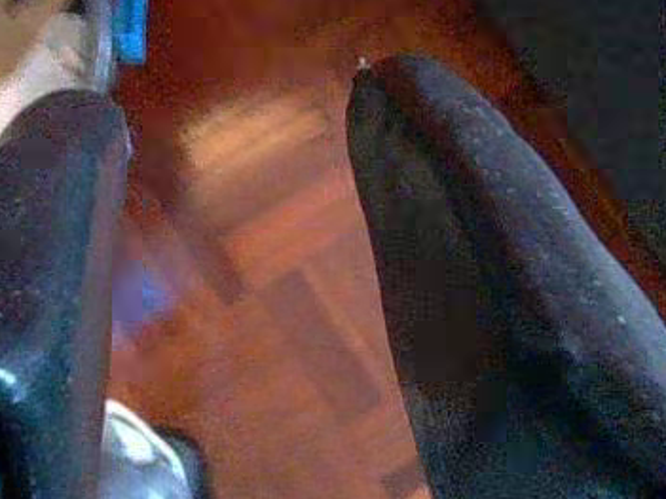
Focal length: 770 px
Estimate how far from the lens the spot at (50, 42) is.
16.2 inches
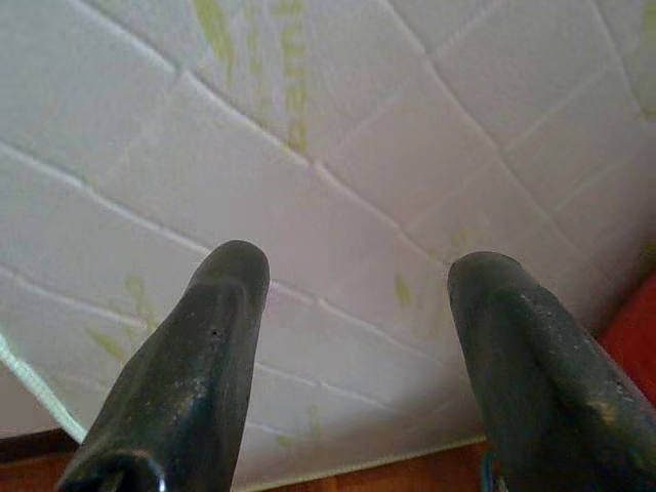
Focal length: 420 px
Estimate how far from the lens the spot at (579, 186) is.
14.9 inches
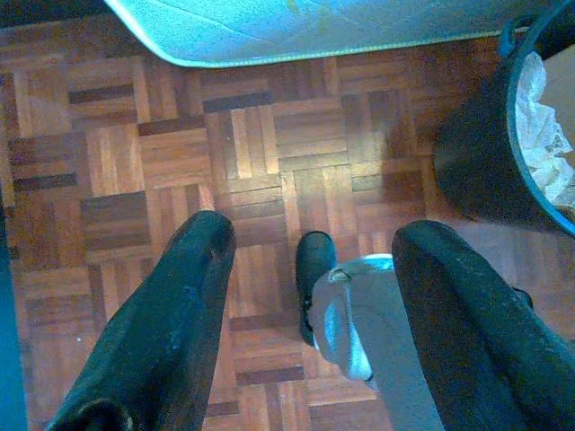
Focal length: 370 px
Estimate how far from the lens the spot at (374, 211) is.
25.1 inches
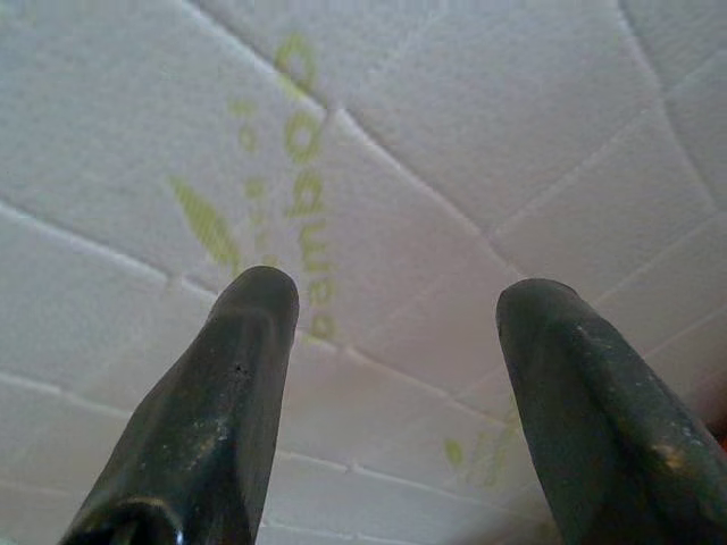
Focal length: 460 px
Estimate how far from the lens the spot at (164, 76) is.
6.1 inches
